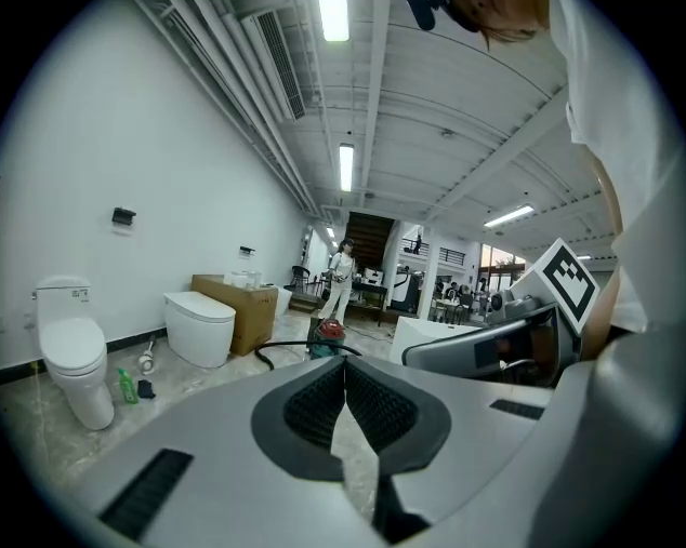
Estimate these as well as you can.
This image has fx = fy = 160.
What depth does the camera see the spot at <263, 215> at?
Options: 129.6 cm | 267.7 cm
267.7 cm
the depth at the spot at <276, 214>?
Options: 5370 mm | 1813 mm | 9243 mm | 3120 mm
3120 mm
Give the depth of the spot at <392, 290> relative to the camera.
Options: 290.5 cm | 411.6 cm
411.6 cm
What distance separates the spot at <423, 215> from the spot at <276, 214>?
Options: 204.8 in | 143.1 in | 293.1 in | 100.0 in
143.1 in
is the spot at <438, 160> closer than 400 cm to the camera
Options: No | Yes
Yes
